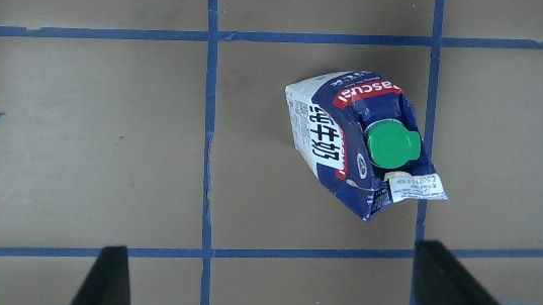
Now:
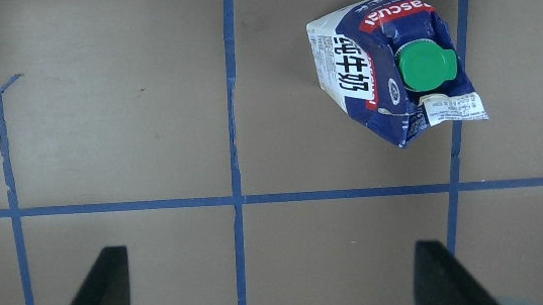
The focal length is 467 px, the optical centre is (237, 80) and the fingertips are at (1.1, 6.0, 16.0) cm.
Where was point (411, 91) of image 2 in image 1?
[378, 166]
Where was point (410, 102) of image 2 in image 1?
[375, 178]
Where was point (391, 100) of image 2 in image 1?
[359, 173]
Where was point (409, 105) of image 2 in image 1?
[374, 181]
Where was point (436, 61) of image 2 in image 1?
[401, 141]
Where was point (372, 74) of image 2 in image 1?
[343, 145]
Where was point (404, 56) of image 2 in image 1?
[373, 134]
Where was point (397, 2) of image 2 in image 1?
[369, 81]
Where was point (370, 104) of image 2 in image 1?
[340, 174]
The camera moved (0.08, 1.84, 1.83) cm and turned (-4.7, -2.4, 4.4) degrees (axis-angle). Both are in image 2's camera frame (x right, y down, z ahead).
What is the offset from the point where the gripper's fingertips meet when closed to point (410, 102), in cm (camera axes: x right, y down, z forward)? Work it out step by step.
Same point in image 1: (375, 178)
Lens distortion: small
With the camera's turn undone = (375, 178) rotated by (4.7, 2.4, -4.4) degrees = (400, 128)
Parallax in y = 128 - 102 = 26 px
Pixels from centre = 128 - 80 = 48 px
Depth = (focal length * move down - pixels from centre * move ahead) / parallax = (467 * 1.84 - 48 * 1.83) / 26 = (859.28 - 87.84) / 26 = 771.44 / 26 = 29.7 cm
Right of the camera = (x - centre x) * depth / focal length = (410 - 237) * 29.7 / 467 = 11.0 cm
Down from the camera = (y - centre y) * depth / focal length = (102 - 80) * 29.7 / 467 = 1.4 cm
Offset = (right, down, depth) - fingertips = (11.0, 1.4, 29.7) - (1.1, 6.0, 16.0) = (9.9, -4.6, 13.7) cm
Is that point where the fingertips would close? no
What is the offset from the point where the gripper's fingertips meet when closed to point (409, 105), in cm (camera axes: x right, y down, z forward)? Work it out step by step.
Same point in image 1: (374, 181)
Lens distortion: small
With the camera's turn undone = (374, 181) rotated by (4.7, 2.4, -4.4) degrees = (399, 131)
Parallax in y = 131 - 105 = 26 px
Pixels from centre = 131 - 80 = 51 px
Depth = (focal length * move down - pixels from centre * move ahead) / parallax = (467 * 1.84 - 51 * 1.83) / 26 = (859.28 - 93.33) / 26 = 765.95 / 26 = 29.5 cm
Right of the camera = (x - centre x) * depth / focal length = (409 - 237) * 29.5 / 467 = 10.9 cm
Down from the camera = (y - centre y) * depth / focal length = (105 - 80) * 29.5 / 467 = 1.6 cm
Offset = (right, down, depth) - fingertips = (10.9, 1.6, 29.5) - (1.1, 6.0, 16.0) = (9.8, -4.4, 13.5) cm
Is that point where the fingertips would close? no
